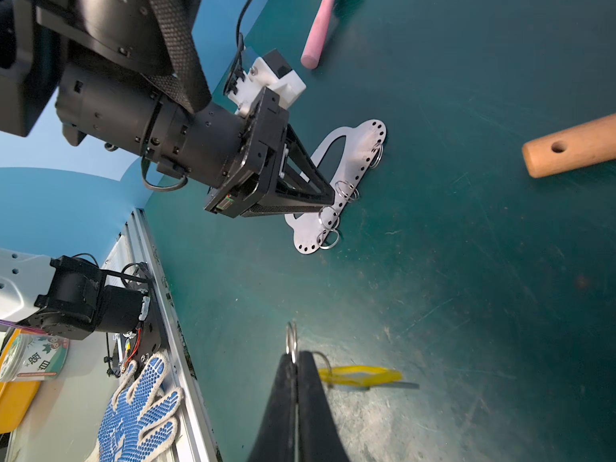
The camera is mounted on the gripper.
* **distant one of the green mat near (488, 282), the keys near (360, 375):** keys
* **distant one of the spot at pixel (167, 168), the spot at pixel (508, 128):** spot at pixel (508, 128)
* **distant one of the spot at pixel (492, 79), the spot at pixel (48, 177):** spot at pixel (48, 177)
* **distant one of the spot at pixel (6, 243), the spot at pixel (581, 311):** spot at pixel (6, 243)
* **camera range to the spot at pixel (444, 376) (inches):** 7
